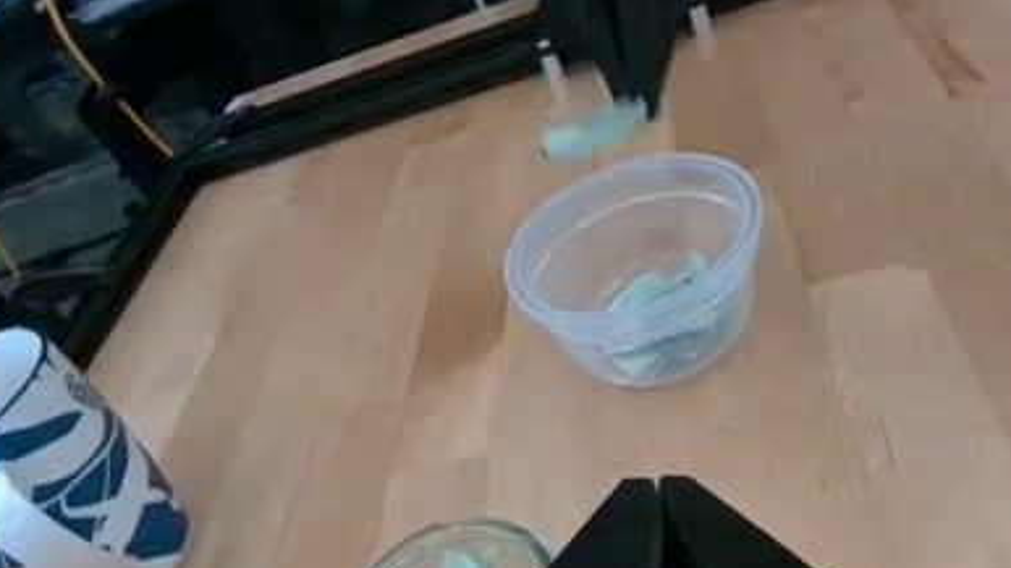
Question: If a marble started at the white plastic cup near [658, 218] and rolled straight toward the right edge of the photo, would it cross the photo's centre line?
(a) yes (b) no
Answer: b

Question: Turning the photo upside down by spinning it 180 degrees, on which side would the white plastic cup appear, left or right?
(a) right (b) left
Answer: b

